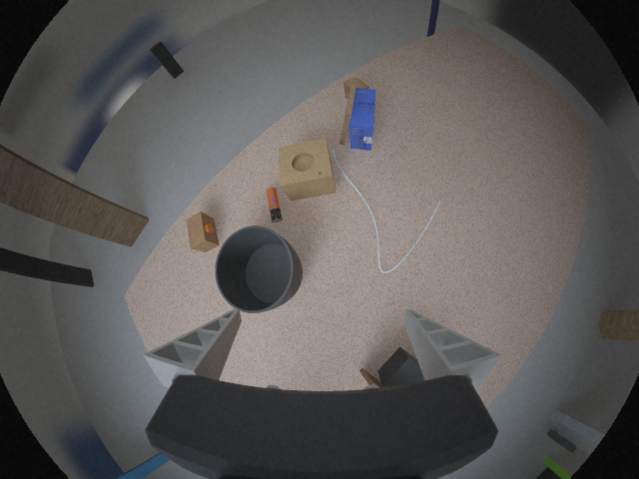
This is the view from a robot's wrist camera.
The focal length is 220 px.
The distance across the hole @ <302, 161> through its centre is 1.6 inches.
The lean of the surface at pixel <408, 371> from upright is 90°.
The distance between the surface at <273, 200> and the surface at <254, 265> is 5.3 inches.
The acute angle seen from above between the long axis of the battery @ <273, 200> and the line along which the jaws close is 75°.
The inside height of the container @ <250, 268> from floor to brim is 3.4 inches.
